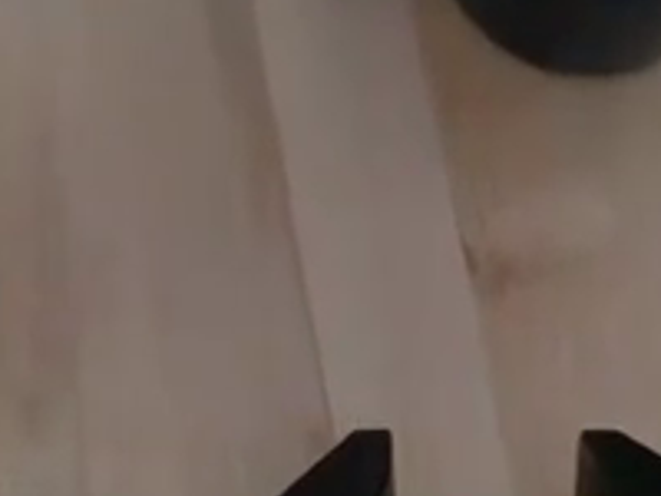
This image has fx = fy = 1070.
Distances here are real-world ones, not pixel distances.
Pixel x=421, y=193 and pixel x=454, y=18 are 2.2 in apart.
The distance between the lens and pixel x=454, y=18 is 12.7 in.
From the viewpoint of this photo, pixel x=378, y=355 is 11.8 in away.
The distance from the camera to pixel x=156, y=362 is 11.8 in.
